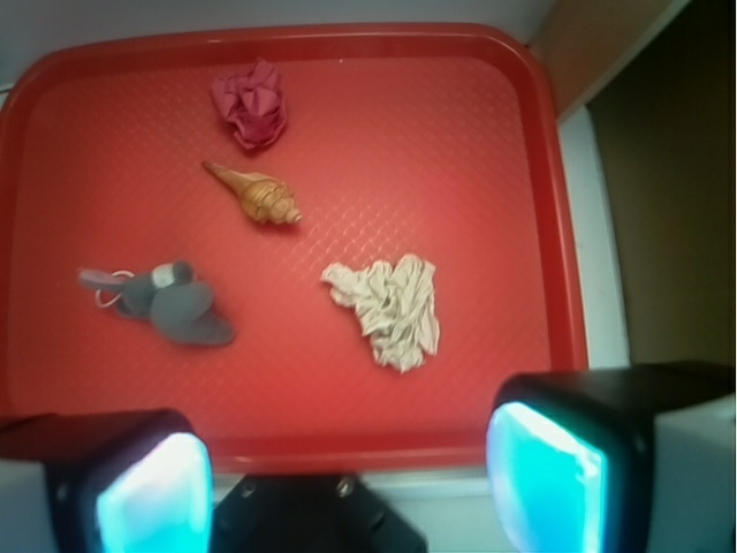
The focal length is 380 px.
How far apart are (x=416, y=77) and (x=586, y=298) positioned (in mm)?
196

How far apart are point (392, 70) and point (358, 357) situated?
202 millimetres

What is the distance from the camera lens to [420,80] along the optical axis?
0.267 m

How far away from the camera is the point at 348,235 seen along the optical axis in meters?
0.245

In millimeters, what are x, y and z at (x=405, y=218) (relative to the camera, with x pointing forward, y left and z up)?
(250, -37, 42)

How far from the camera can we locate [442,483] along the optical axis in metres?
0.228

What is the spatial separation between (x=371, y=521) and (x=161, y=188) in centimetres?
23.5

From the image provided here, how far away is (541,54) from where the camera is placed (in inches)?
10.39

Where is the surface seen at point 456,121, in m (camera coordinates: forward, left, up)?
(0.264, -0.075, 0.113)

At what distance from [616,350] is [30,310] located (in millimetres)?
387

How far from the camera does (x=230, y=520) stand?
198 millimetres

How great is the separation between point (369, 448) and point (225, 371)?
9.7 cm

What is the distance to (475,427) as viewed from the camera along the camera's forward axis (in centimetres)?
23.4

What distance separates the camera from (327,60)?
26.4cm

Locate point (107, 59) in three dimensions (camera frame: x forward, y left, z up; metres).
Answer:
(0.245, 0.167, 0.154)

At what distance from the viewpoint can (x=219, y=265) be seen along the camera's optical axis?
9.29 inches

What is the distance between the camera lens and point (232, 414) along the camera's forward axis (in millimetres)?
224

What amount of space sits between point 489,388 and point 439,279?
7.6 centimetres
